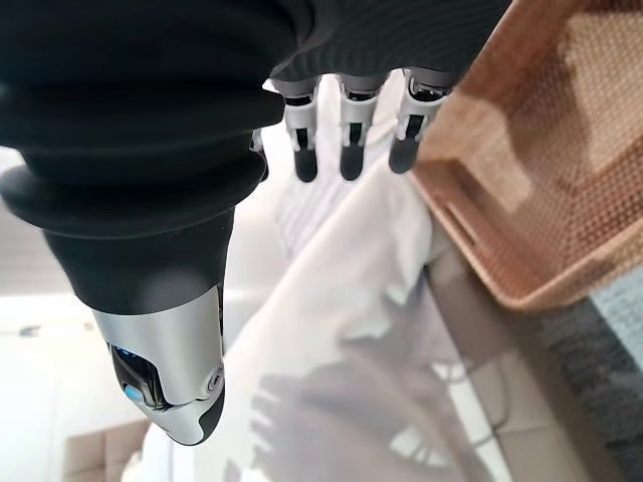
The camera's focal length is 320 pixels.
By my estimate, the spot at pixel <466, 185> is 50.4cm from the camera.
The distance from the camera to the spot at pixel <510, 159> is 45.8cm.
Between the spot at pixel <466, 185> and the spot at pixel <259, 165>, the distance is 51.4cm.
The spot at pixel <487, 466> lies at roughly 35.5cm from the camera.
Looking at the spot at pixel <397, 325> and the spot at pixel <303, 49>, the camera sits closer to the spot at pixel <303, 49>.
Of the spot at pixel <259, 165> and the spot at pixel <348, 79>, the one farther from the camera is the spot at pixel <348, 79>.
